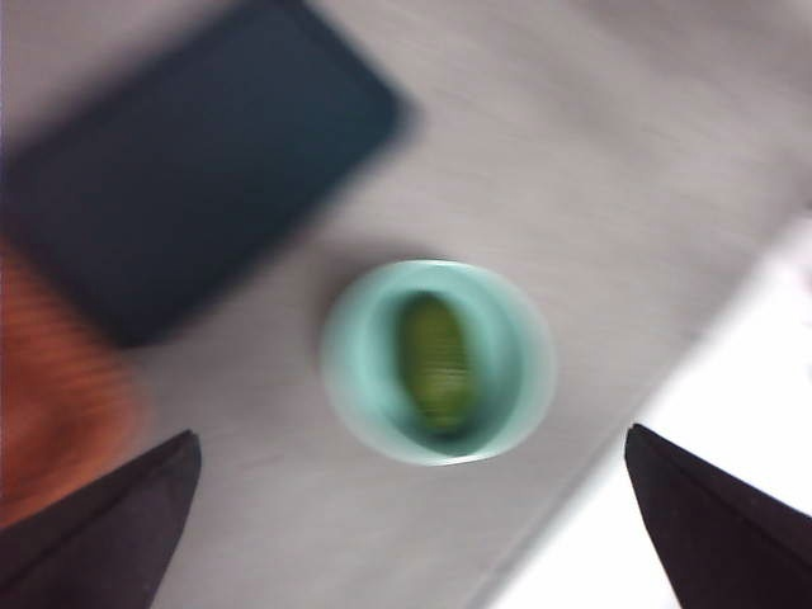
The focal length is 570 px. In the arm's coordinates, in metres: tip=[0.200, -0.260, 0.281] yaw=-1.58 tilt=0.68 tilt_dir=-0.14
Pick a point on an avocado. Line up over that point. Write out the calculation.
Avocado: at (434, 362)
Going straight down, the gripper lands at: (378, 476)
Error right in the image ~ 0.031 m
Error up in the image ~ 0.065 m
Image right, in the arm's axes = (cos(yaw), sin(yaw)) = (cos(-1.58), sin(-1.58)) = (-0.009, -1.000)
Image up, in the arm's axes = (-sin(yaw), cos(yaw)) = (1.000, -0.009)
Move = error right * image right + error up * image up = 0.031 * (-0.009, -1.000) + 0.065 * (1.000, -0.009) = (0.065, -0.032) m
Goal = tip + move = (0.200, -0.260) + (0.065, -0.032) = (0.265, -0.292) m
Distance to move = sqrt(0.065**2 + (-0.032)**2) = 0.072 m
Lined up before the move (within 0.02 m)? 0.072 >= 0.02, so no
